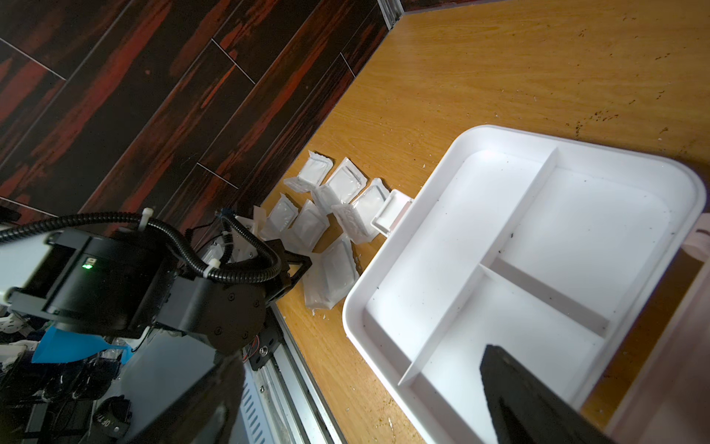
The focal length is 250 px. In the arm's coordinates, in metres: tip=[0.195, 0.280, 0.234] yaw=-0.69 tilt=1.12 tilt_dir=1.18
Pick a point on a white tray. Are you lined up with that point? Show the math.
White tray: pixel (563, 221)
Spot straight below the gripper: (447, 377)
Offset right in the image ≈ 0.102 m
Offset up in the image ≈ 0.090 m
Image right, in the arm's axes = (cos(yaw), sin(yaw)) = (cos(-0.69), sin(-0.69)) = (0.771, -0.637)
Image up, in the arm's axes = (-sin(yaw), cos(yaw)) = (0.637, 0.771)
Move = offset right × image right + offset up × image up = 0.102 × (0.771, -0.637) + 0.090 × (0.637, 0.771) = (0.136, 0.004) m
Goal = tip + move = (0.195, 0.280) + (0.136, 0.004) = (0.331, 0.284) m
Distance to move = √(0.136² + 0.004²) = 0.136 m
Lined up (within 0.02 m)? 0.136 ≥ 0.02, so no
